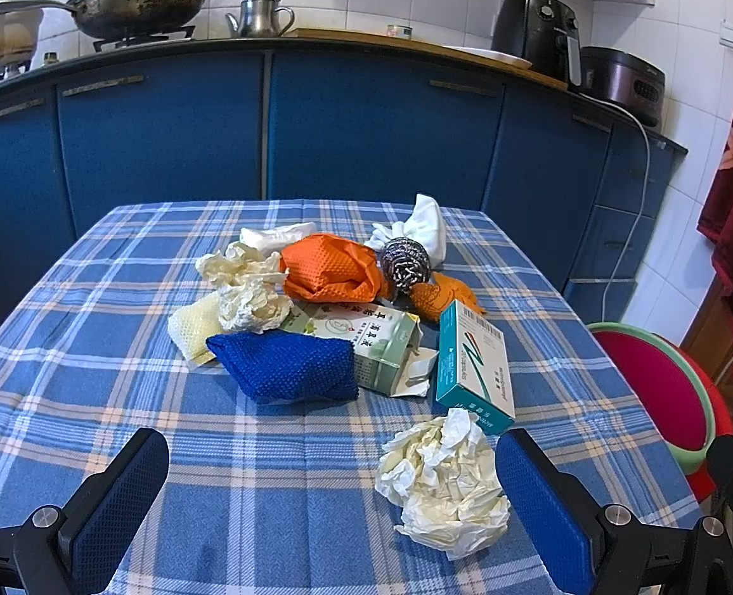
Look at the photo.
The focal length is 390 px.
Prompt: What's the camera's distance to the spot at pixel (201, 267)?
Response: about 22.6 cm

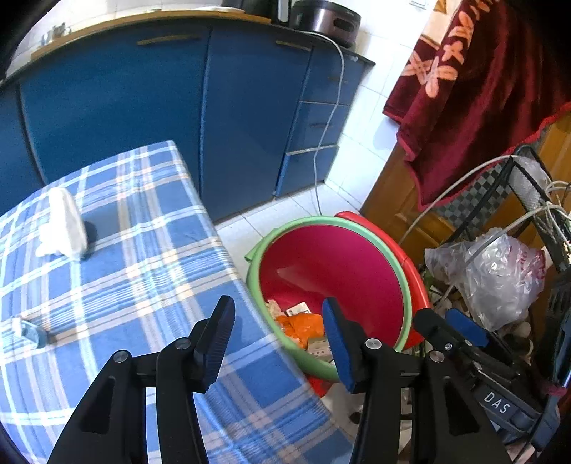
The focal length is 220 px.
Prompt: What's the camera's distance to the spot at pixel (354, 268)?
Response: about 38.6 cm

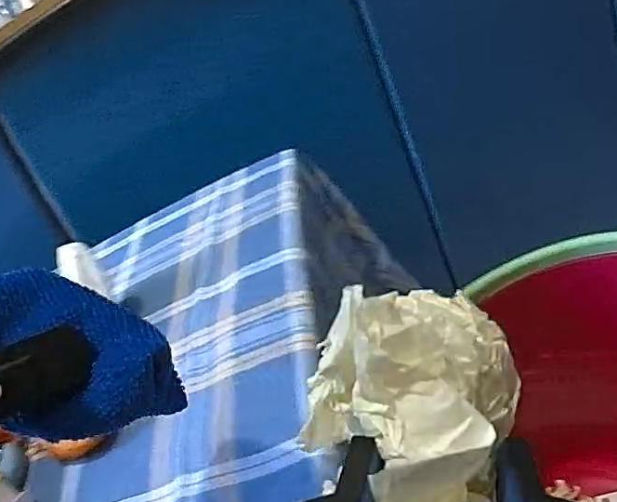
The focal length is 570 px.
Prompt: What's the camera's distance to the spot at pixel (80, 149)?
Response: about 67.5 cm

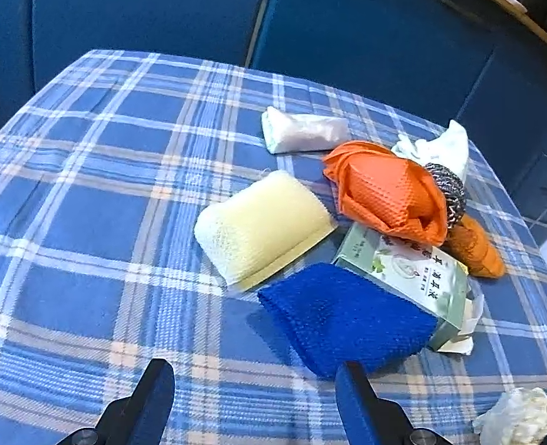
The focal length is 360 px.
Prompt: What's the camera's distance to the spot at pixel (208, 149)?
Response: about 27.6 cm

